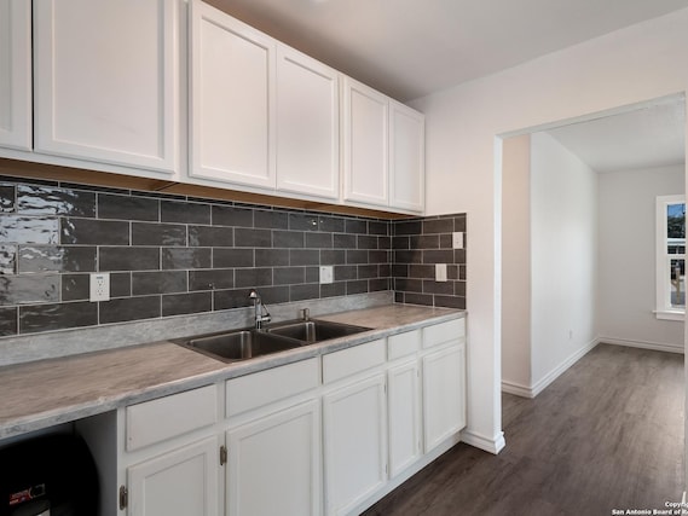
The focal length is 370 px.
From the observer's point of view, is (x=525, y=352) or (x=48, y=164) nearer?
(x=48, y=164)

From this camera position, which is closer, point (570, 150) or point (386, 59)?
point (386, 59)

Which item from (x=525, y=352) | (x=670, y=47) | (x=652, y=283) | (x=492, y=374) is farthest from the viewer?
(x=652, y=283)

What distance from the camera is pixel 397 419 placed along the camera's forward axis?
202cm

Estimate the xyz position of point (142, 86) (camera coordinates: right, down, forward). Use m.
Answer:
(-0.75, -0.64, 1.33)

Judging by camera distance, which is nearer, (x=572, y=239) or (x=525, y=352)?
(x=525, y=352)

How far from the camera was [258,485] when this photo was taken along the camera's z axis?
136 centimetres

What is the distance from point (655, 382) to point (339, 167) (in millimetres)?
4184

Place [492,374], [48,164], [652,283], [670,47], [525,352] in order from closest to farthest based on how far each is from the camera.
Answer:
[48,164], [670,47], [492,374], [525,352], [652,283]

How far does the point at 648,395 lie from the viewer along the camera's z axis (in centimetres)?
360

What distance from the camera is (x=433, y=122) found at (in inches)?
110

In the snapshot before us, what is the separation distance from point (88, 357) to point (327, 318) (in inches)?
50.1

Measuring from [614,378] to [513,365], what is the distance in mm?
1365

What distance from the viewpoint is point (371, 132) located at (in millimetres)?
2304

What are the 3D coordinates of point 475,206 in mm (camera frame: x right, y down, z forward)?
(902, -359, 2566)

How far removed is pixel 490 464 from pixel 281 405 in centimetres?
164

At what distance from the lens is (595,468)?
235 cm

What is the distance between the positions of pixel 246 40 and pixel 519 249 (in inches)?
119

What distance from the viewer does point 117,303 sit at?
1.56 meters

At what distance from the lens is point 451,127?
2.69 m

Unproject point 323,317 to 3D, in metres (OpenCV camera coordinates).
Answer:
(-0.14, 0.38, 2.36)

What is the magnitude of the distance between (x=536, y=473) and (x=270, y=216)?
2.23m

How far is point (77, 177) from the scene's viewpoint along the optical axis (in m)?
1.36
